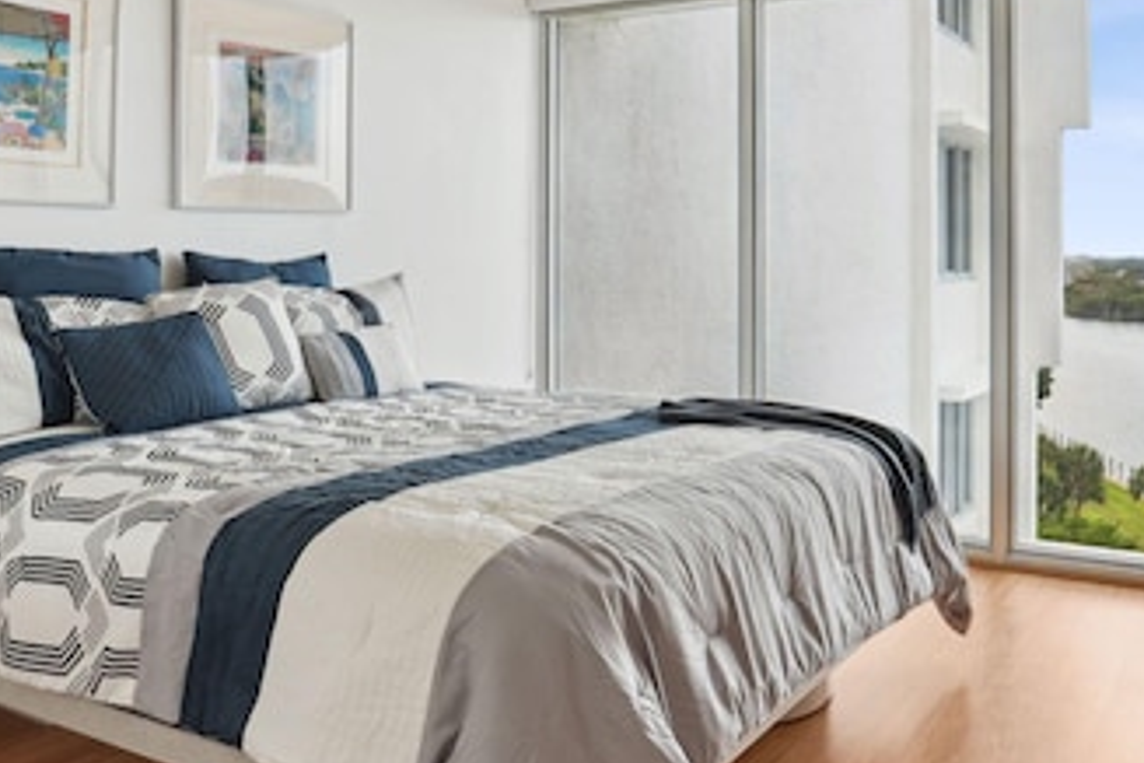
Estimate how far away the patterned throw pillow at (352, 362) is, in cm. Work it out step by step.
Edge pixels: (305, 367), (413, 356)
Actual size ≈ 34.3 cm
Size in pixels = √((413 - 305)² + (367 - 356)²) = 109 px
Focal length ≈ 1190 px
Depth = focal length · actual size / size in pixels = 1190 · 34.3 / 109 = 374.5 cm
